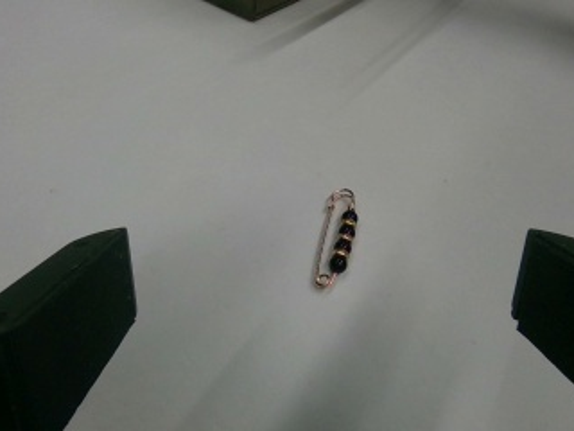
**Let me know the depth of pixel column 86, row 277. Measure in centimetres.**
7.3 centimetres

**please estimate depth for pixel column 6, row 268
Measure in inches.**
5.9 inches

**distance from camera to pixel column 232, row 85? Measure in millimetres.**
242 millimetres

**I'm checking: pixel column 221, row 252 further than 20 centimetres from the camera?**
no

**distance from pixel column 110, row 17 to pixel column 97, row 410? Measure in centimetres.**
26.2 centimetres

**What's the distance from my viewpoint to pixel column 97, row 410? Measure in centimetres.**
12.3 centimetres

